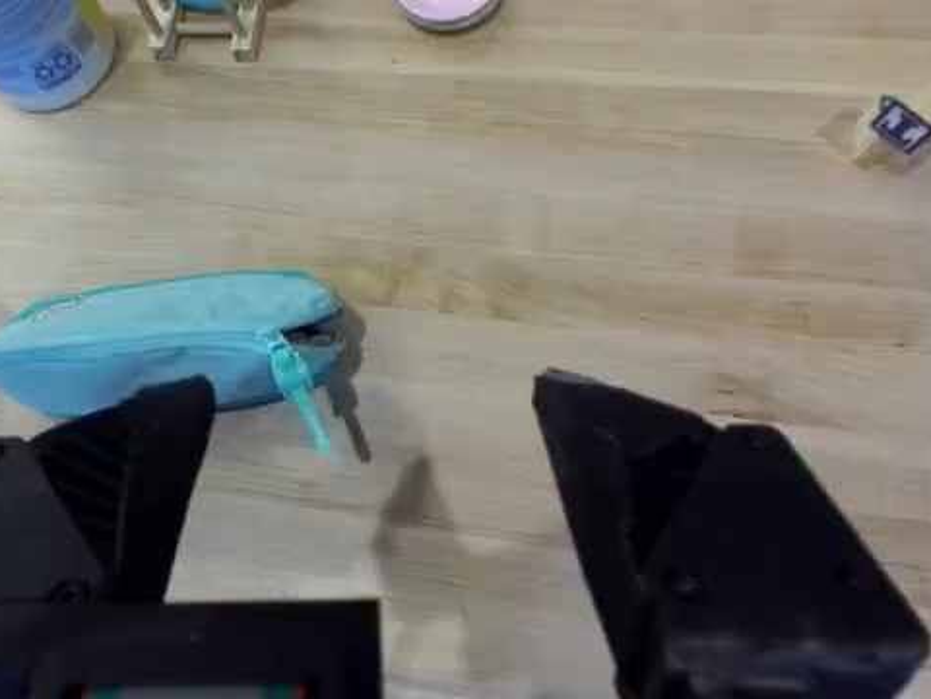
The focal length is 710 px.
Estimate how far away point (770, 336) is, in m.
0.43
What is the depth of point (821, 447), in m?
0.41
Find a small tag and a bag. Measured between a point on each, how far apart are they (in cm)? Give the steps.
Small tag: pixel (902, 125), depth ≈ 40.8 cm
Bag: pixel (158, 344), depth ≈ 38.9 cm
Difference in the image plane ≈ 44.1 cm
Depth difference = 40.8 - 38.9 = 1.9 cm
Straight-line distance = sqrt(difference in the image plane^2 + depth difference^2) = sqrt(44.1^2 + 1.9^2) = 44.1 cm
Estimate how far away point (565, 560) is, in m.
0.41
